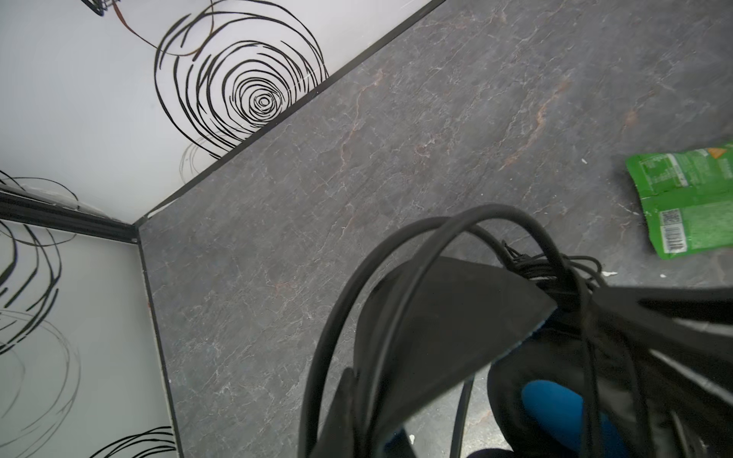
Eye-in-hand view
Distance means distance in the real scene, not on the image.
A straight line from the spot at [221, 250] to the spot at [424, 61] would be 513 millimetres long.
In this image, the spot at [108, 229] is behind the spot at [284, 222] by roughly 85 millimetres.
In camera coordinates, the spot at [424, 61] has a depth of 476 millimetres.
Along the camera's viewing axis, the spot at [234, 364] is 440 millimetres out.
